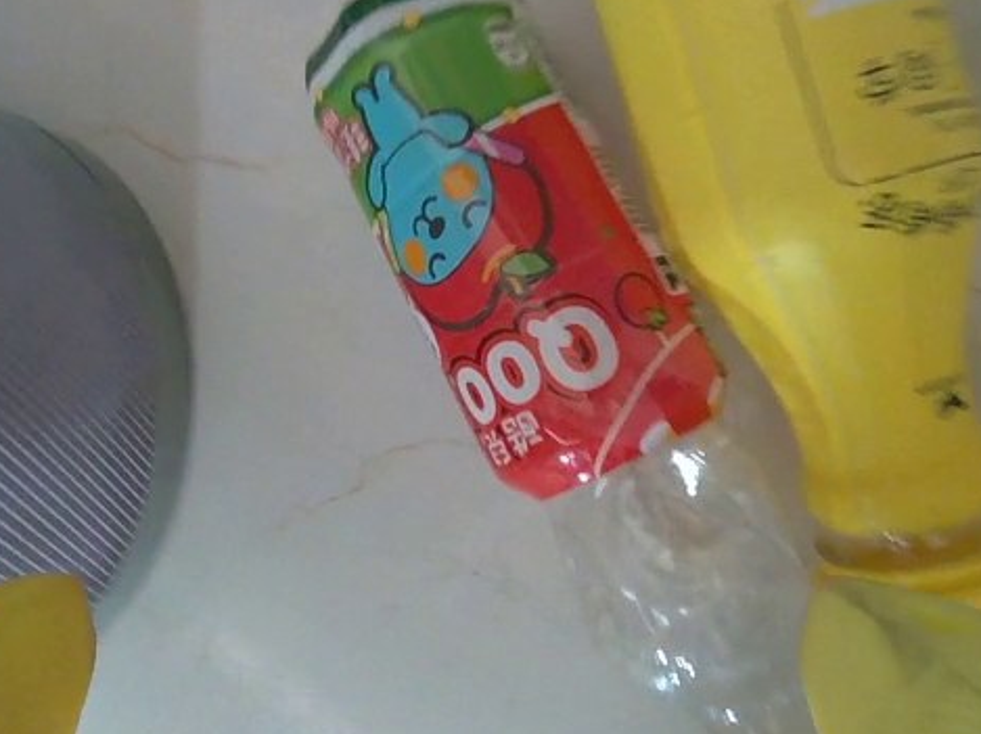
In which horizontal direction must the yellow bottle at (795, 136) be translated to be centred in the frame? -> Left
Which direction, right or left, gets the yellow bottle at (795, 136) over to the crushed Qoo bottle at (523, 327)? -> Left
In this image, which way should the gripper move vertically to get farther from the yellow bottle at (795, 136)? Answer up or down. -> Down
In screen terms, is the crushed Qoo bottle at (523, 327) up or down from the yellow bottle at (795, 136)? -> Down
